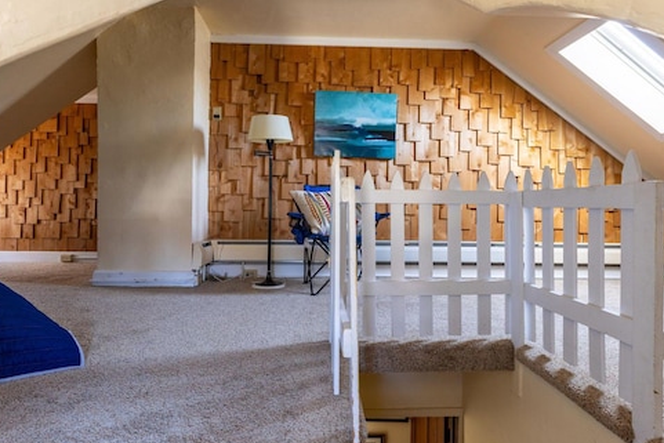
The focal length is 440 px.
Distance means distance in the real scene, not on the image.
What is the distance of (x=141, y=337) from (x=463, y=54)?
3.91 metres

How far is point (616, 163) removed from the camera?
444 centimetres

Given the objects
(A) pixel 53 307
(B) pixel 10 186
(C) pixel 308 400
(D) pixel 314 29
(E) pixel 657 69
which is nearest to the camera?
(C) pixel 308 400

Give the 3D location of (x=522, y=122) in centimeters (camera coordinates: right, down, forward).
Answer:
(193, -101, 444)

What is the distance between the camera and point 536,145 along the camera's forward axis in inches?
175

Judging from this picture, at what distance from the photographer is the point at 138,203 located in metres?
3.78

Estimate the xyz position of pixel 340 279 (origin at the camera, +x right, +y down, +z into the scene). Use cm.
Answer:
(3, 22, 164)

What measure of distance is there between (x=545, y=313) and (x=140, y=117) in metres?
3.42

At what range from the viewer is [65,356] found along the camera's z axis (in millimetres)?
1732

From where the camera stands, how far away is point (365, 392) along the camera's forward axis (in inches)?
83.7

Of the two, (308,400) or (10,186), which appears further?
(10,186)

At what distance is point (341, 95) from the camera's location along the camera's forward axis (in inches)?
171

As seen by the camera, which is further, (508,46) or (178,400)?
(508,46)

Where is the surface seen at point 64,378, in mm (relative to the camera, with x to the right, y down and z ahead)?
(-994, 584, 1636)

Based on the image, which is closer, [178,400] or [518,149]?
[178,400]

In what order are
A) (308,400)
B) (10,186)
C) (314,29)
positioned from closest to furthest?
(308,400) → (314,29) → (10,186)

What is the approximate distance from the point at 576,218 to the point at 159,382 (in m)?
1.67

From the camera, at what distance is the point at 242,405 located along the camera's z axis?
4.67ft

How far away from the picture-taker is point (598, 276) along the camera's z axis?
1.53 m

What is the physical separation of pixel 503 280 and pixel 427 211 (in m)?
0.47

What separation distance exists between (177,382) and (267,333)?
2.29ft

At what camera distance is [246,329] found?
235 cm

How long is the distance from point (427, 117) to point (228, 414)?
3.70 meters
